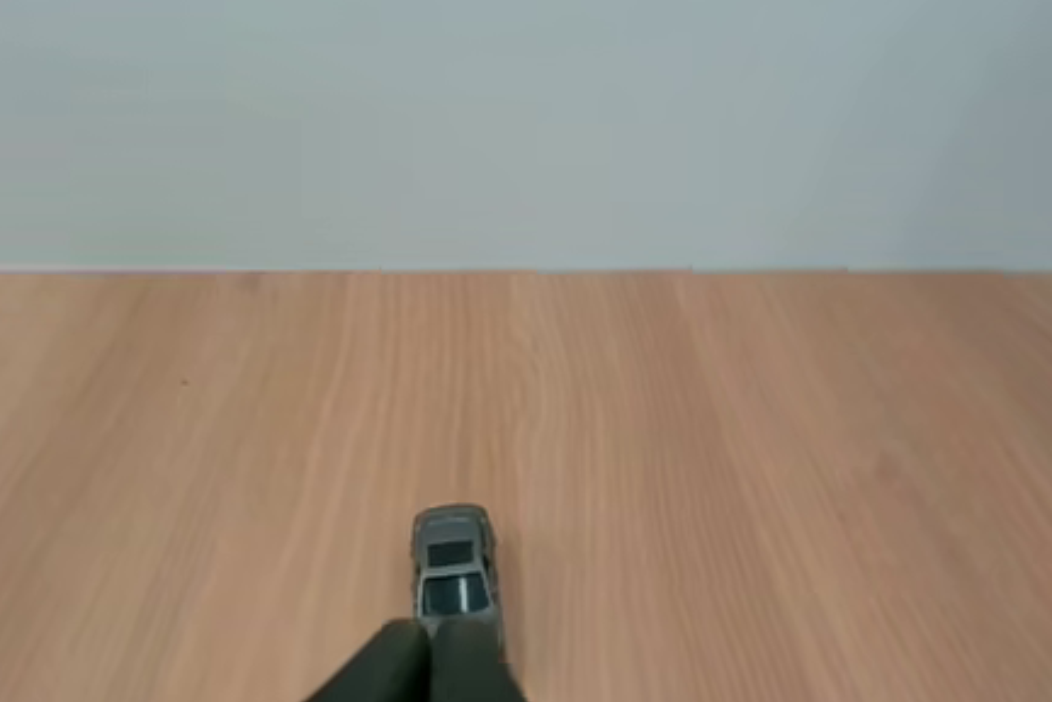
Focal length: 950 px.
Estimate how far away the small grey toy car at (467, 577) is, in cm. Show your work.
Actual size ≈ 2.4 cm
Edge pixels: (417, 579), (497, 577)
Size in pixels = √((497 - 417)² + (579 - 577)²) = 80 px
Depth = focal length × actual size / size in pixels = 950 × 2.4 / 80 = 28.5 cm
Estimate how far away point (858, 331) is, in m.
0.449
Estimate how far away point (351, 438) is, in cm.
36.8
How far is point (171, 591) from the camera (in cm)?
30.0
